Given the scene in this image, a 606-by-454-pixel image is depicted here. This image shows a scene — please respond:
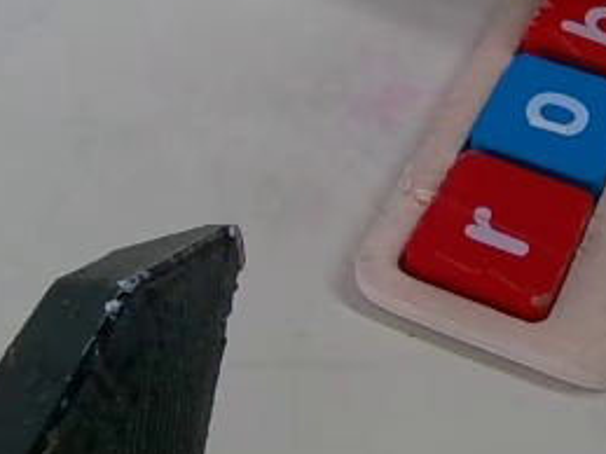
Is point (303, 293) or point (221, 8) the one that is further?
point (221, 8)

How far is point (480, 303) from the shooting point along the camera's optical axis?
0.18 m

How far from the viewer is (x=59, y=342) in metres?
0.07

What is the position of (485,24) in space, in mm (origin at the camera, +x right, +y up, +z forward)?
(45, 51, 225)

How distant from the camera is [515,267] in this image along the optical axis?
0.18m

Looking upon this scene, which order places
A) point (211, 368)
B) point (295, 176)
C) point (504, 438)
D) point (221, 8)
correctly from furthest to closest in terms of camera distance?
point (221, 8) → point (295, 176) → point (504, 438) → point (211, 368)

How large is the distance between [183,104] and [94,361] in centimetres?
14.8

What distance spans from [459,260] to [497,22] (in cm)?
7.4

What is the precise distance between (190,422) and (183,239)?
19mm

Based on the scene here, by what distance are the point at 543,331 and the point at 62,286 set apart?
0.11m

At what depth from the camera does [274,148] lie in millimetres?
206

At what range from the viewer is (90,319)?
0.248ft

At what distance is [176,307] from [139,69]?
144 mm

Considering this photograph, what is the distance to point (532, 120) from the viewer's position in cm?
20.0

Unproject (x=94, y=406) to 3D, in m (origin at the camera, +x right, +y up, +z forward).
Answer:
(-0.015, -0.013, 0.071)

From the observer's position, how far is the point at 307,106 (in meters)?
0.21

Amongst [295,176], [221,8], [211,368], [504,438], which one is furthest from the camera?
[221,8]

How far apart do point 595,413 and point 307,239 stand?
6.7 centimetres

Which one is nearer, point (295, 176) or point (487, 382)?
point (487, 382)

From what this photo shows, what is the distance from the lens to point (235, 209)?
0.644 feet

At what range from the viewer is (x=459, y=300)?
7.07 inches

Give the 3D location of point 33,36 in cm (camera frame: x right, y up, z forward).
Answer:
(-6.3, 4.5, 23.0)
